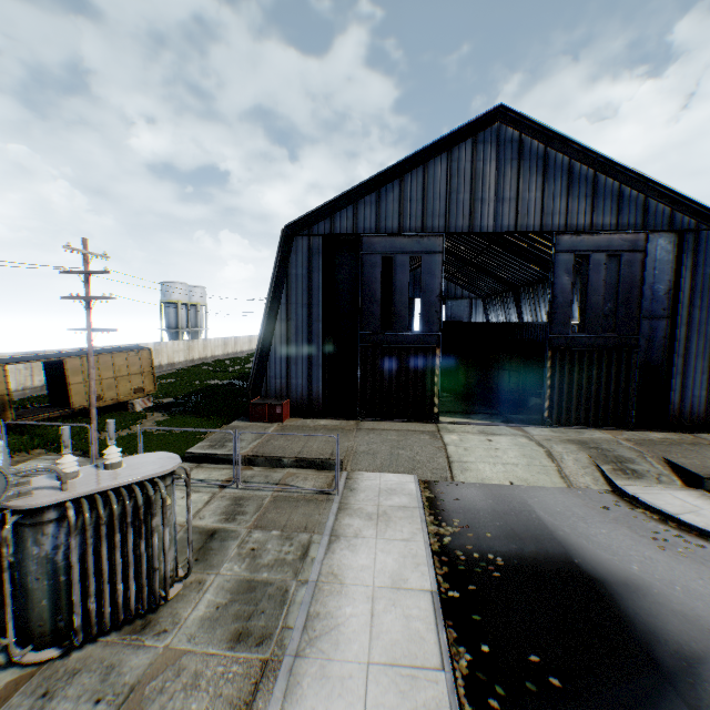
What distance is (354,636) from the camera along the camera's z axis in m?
6.89

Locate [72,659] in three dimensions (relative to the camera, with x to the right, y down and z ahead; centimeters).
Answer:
(-505, 545, 635)

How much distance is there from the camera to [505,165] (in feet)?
62.0

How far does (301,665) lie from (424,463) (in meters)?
9.86

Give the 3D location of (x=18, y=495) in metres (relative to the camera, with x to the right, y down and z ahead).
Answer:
(-5.79, 2.42, 6.11)

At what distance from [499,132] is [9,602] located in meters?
24.4

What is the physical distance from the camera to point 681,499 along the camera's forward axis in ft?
41.2

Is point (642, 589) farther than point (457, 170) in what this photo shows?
No

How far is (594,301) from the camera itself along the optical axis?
18875 millimetres

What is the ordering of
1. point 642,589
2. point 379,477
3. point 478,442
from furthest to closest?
point 478,442 > point 379,477 > point 642,589

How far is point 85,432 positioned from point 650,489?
86.1 feet

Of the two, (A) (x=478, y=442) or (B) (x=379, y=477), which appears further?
(A) (x=478, y=442)

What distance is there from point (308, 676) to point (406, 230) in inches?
739

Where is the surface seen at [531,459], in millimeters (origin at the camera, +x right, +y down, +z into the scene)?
(7660, 4538, 15367)

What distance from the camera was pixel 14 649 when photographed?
19.5ft

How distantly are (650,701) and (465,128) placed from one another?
22.0m

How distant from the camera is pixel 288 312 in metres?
20.7

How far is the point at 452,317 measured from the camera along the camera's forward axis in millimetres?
65000

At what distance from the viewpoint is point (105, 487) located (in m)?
6.66

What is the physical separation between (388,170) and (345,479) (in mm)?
16039

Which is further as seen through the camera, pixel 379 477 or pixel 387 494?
pixel 379 477

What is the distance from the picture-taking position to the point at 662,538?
34.6 feet

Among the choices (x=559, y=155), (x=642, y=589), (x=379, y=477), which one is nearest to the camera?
(x=642, y=589)
